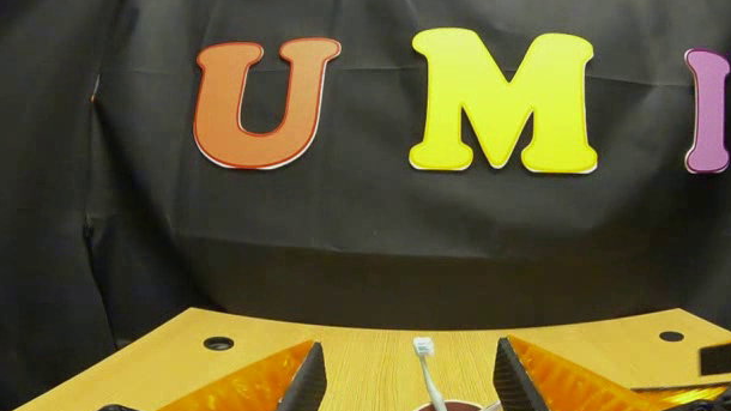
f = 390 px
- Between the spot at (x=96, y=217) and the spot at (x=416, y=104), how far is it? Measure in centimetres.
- approximately 66.0 centimetres
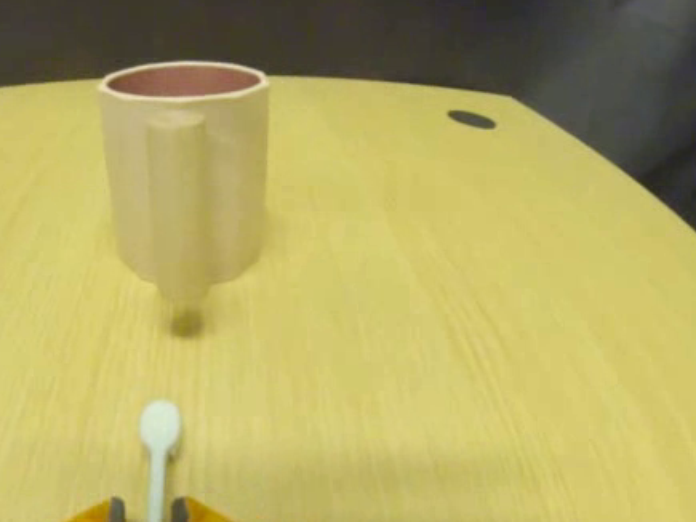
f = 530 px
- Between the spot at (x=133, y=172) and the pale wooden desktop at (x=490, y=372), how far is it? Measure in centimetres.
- approximately 18.5 centimetres
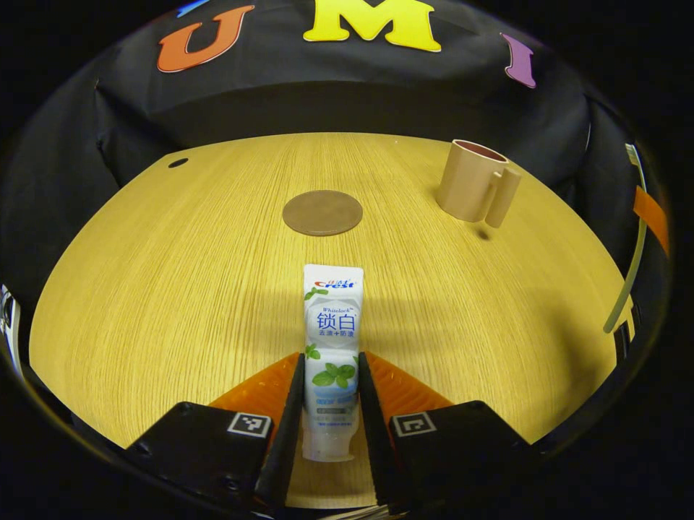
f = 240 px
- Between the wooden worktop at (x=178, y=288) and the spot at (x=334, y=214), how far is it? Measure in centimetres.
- approximately 18.4 centimetres
